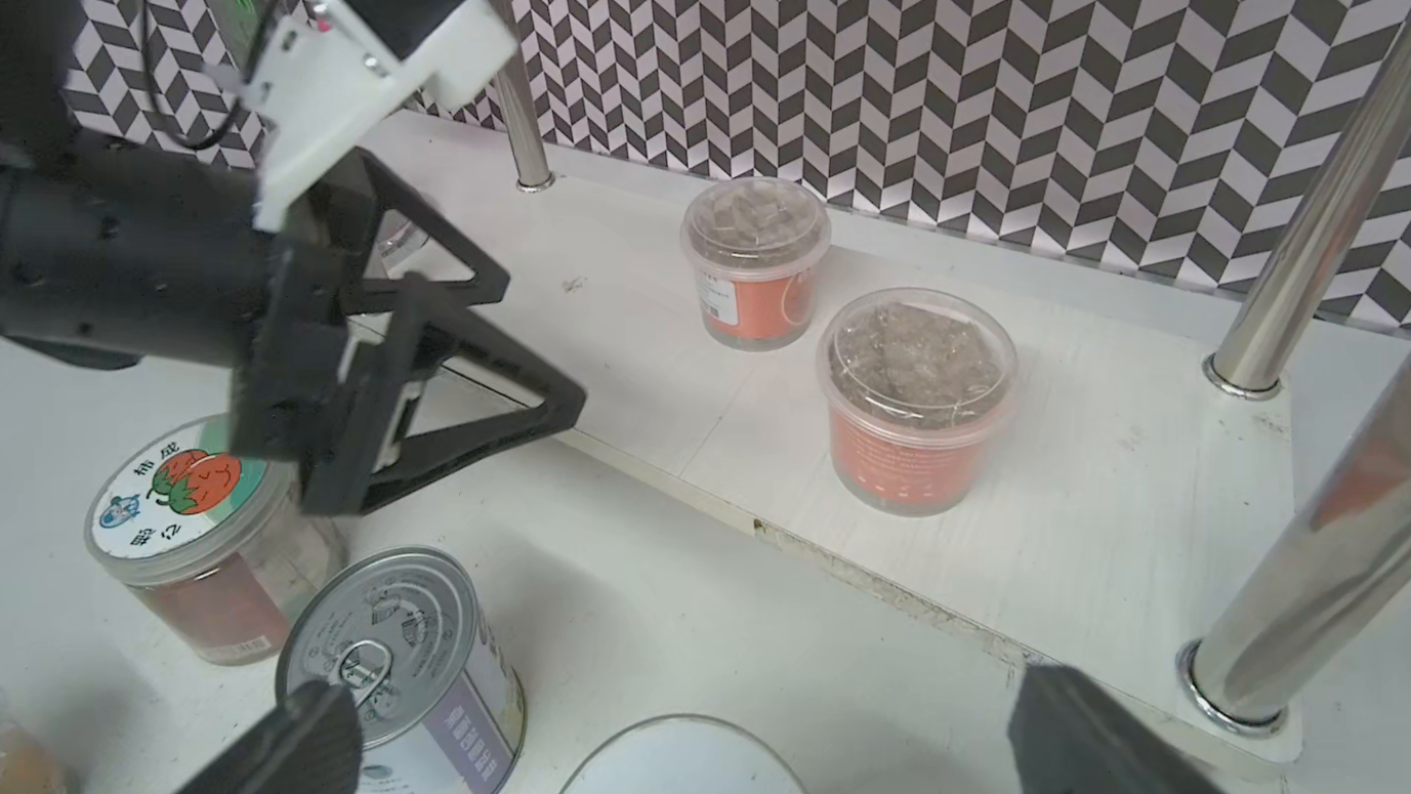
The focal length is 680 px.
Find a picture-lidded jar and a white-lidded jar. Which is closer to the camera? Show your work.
Picture-lidded jar: at (199, 534), depth ≈ 28.8 cm
White-lidded jar: at (759, 221), depth ≈ 37.8 cm
Depths: 28.8 < 37.8
Answer: picture-lidded jar
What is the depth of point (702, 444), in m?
0.326
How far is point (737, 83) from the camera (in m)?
0.581
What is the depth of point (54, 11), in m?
0.160
